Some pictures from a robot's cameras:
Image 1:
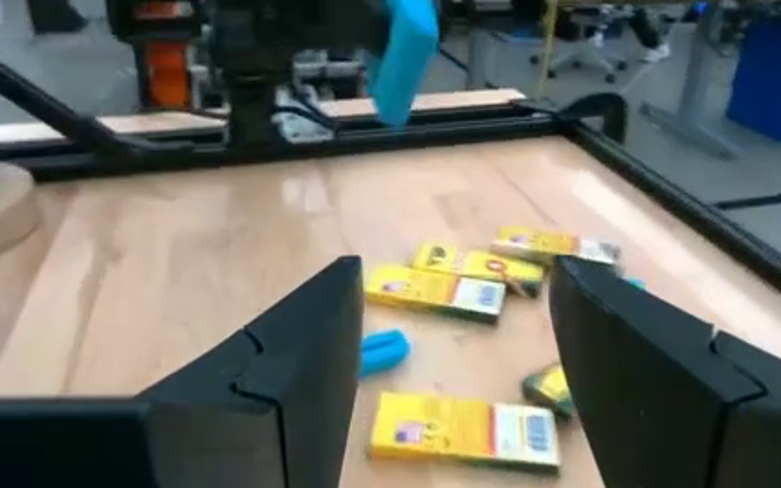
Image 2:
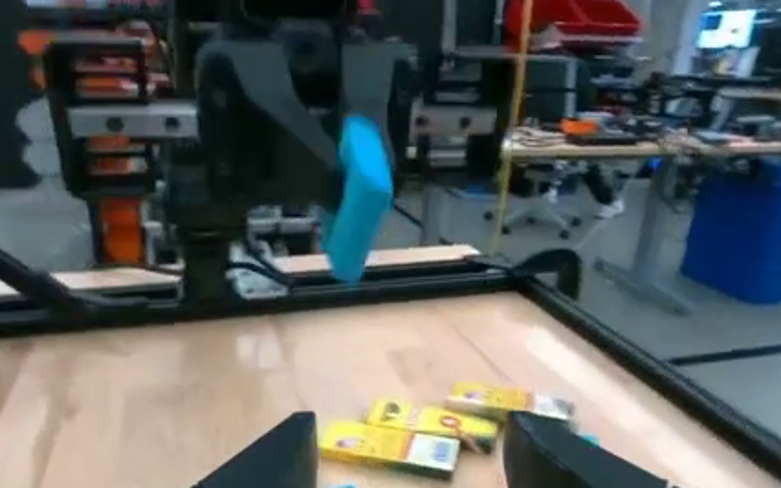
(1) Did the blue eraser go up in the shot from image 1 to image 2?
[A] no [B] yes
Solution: [A]
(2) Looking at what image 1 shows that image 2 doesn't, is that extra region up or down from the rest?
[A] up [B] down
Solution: [B]
